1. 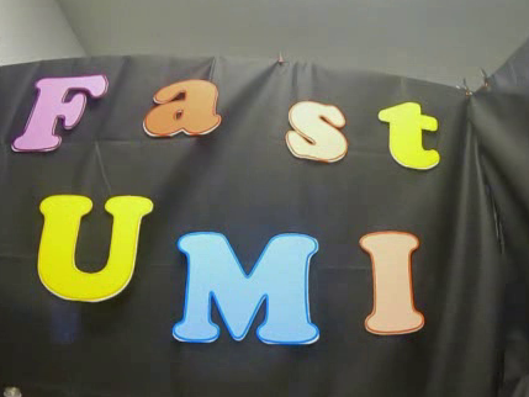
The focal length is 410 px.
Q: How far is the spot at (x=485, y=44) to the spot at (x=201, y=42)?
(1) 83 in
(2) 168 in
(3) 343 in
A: 1
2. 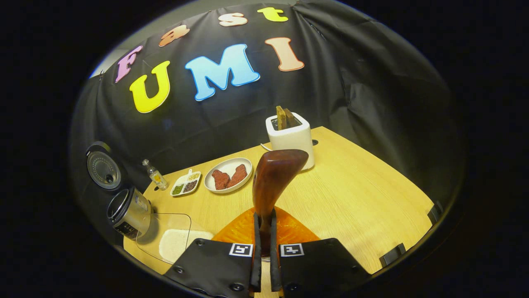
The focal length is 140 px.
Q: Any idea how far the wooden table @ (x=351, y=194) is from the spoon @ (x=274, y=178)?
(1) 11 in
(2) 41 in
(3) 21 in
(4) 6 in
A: 1
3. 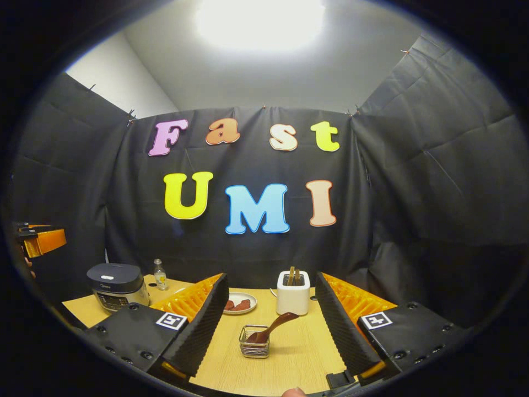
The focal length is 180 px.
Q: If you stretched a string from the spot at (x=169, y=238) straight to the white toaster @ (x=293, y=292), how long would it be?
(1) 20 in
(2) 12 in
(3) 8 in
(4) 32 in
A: 4
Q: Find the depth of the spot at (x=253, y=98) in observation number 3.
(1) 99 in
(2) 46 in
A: 1
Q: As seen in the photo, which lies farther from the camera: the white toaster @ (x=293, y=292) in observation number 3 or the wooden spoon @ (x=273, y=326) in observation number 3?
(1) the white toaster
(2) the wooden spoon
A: 1
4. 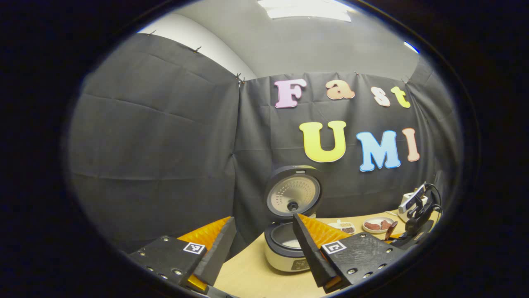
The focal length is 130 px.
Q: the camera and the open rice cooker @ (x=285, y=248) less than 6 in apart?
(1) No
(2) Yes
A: 1
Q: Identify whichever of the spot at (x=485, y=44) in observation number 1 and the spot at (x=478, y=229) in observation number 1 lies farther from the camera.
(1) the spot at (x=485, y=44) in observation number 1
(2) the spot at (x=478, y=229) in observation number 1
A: 1
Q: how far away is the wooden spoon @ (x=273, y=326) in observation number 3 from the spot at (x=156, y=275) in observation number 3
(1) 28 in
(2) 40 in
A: 1
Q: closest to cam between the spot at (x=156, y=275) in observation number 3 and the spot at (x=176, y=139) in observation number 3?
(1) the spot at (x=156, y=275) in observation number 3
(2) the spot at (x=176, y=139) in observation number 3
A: 1
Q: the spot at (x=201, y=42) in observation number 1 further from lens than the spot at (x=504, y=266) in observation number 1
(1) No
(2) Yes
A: 2
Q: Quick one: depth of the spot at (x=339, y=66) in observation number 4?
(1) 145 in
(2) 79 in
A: 2
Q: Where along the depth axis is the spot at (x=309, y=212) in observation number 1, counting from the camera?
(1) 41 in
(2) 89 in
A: 1
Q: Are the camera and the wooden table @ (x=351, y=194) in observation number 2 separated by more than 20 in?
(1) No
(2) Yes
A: 1
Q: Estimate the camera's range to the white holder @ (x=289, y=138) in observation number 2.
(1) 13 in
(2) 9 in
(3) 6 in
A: 1
